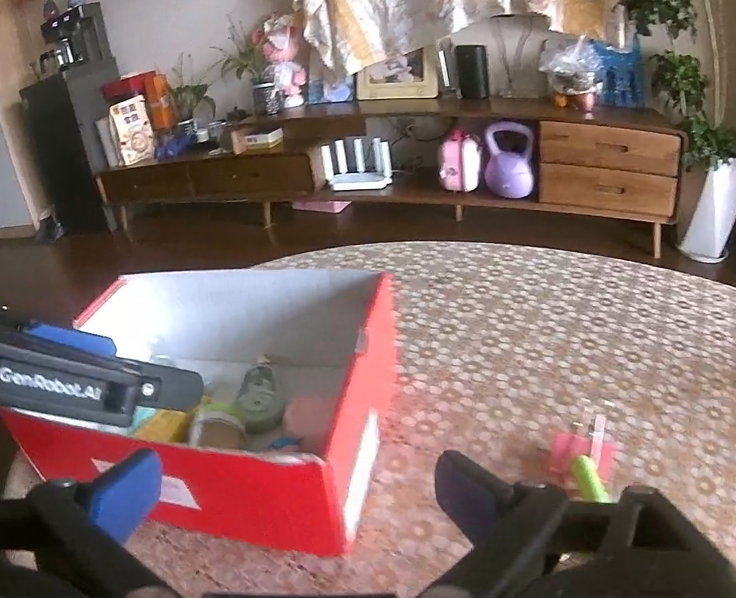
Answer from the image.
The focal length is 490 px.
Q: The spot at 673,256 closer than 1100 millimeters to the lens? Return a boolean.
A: false
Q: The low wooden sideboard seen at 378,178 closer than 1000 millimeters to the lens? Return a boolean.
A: false
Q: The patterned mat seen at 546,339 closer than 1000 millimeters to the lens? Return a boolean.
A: true
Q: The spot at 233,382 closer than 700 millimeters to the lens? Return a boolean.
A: true
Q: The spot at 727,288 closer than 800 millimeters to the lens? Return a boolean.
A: true
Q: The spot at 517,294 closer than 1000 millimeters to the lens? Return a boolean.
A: true
